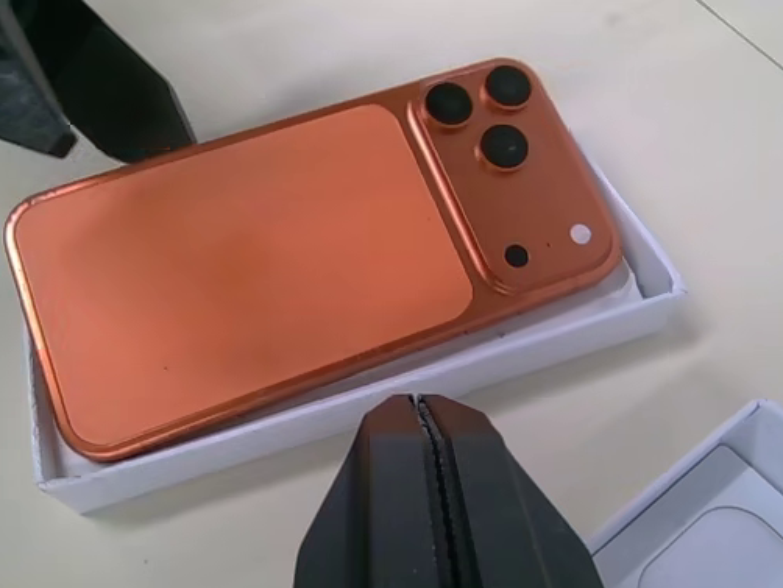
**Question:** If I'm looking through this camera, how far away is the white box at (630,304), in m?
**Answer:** Around 0.179 m.

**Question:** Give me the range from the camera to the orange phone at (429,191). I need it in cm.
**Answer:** 18.5 cm, roughly.

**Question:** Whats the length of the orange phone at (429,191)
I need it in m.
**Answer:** I make the orange phone at (429,191) about 0.169 m.

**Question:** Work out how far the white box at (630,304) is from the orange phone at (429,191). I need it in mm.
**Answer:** Estimated: 68 mm.

